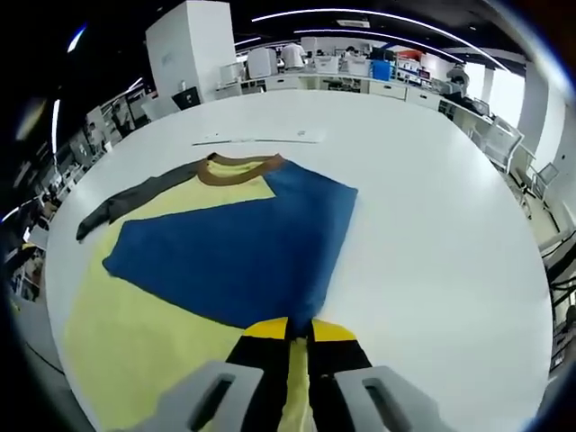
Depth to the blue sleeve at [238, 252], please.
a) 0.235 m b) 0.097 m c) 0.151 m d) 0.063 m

c

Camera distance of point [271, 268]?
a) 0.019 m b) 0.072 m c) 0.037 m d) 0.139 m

d

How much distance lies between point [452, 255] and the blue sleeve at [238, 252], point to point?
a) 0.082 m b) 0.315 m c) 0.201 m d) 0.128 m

c

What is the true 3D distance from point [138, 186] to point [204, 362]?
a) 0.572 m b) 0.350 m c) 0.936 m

b

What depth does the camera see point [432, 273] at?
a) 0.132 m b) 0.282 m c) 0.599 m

a

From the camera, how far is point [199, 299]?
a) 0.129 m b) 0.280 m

a

